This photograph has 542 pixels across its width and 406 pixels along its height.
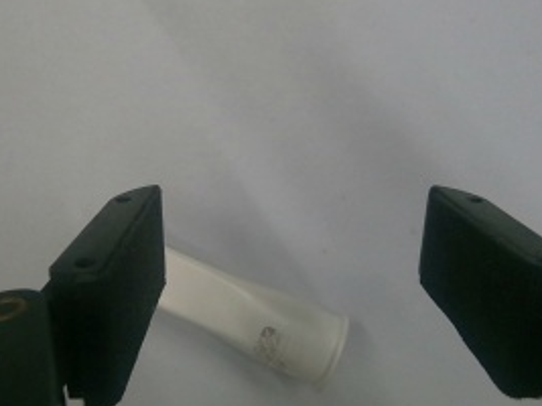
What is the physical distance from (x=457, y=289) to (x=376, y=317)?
7.9 centimetres

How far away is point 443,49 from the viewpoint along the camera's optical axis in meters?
0.19

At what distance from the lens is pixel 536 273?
0.234ft

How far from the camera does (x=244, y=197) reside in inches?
6.70

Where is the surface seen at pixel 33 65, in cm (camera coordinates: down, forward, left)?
(-5.6, 17.3, 9.7)

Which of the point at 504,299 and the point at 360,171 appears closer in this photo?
the point at 504,299

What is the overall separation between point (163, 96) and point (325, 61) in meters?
0.07

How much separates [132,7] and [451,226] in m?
0.16

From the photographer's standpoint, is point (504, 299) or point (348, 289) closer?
point (504, 299)

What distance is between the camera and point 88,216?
16.5 centimetres

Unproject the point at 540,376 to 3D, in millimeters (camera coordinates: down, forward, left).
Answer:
(28, 75, -44)

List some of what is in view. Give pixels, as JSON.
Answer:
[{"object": "white marker", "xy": [254, 329]}]

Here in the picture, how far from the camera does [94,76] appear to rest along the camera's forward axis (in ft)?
0.57

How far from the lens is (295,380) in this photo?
0.16m

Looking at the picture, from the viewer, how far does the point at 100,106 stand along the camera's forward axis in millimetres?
172

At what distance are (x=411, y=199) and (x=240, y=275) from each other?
0.238 ft

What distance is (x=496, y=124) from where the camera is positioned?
0.18 metres
